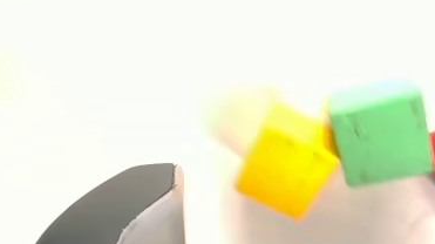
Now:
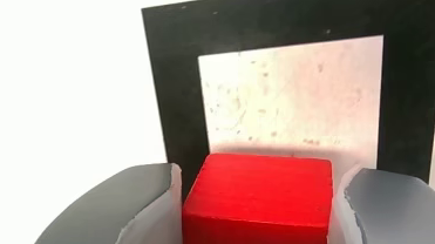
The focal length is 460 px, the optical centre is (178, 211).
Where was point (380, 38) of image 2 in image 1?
out of view
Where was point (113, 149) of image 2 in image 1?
out of view
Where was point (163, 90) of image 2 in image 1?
out of view
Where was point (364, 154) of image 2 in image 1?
out of view
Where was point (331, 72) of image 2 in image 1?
out of view
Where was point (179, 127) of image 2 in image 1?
out of view
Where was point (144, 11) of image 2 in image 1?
out of view
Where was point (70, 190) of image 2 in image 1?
out of view
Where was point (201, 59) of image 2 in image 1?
out of view
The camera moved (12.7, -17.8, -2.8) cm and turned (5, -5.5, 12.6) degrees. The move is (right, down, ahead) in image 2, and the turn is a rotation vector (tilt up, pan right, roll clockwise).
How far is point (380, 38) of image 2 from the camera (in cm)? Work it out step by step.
Same point in image 1: out of view, so can't triangulate
Estimated depth ≈ 14.7 cm
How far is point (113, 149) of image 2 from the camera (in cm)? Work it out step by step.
Same point in image 1: out of view, so can't triangulate
Estimated depth ≈ 18.9 cm
